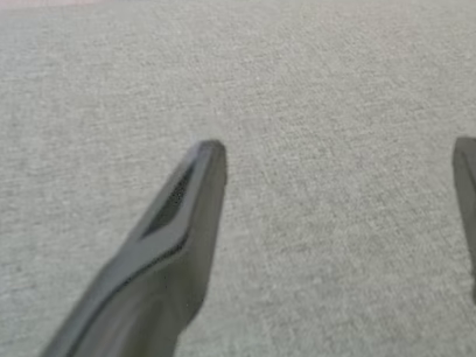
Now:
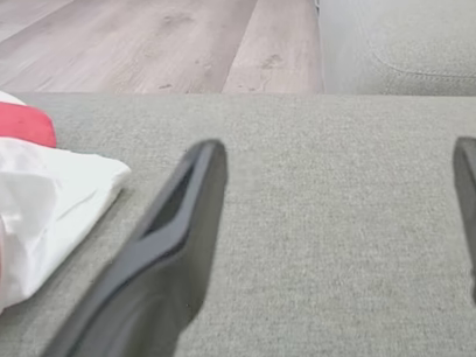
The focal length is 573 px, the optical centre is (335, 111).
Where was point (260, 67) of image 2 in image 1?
out of view
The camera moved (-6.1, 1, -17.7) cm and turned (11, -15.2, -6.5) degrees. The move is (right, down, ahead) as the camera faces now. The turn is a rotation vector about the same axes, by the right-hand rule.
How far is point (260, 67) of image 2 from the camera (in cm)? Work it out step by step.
Match in image 1: out of view, so can't triangulate
Estimated depth: about 165.3 cm
